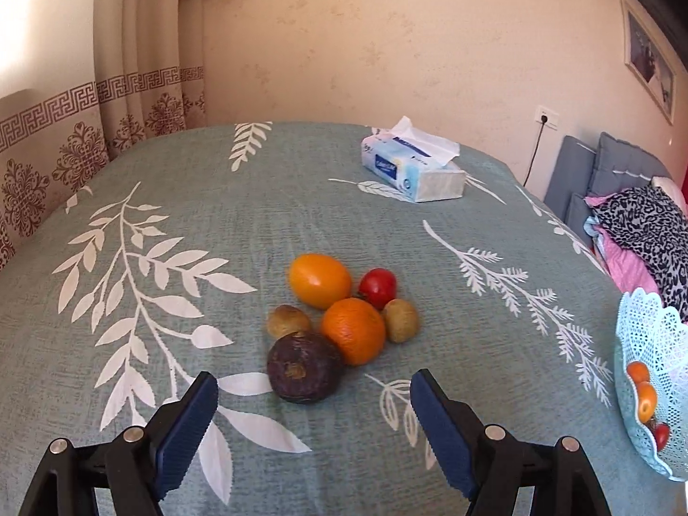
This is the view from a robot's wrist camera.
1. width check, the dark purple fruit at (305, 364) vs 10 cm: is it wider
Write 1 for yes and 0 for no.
0
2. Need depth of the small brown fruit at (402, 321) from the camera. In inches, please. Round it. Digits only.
7
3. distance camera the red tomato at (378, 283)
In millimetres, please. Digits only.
198
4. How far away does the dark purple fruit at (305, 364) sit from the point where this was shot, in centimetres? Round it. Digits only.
15
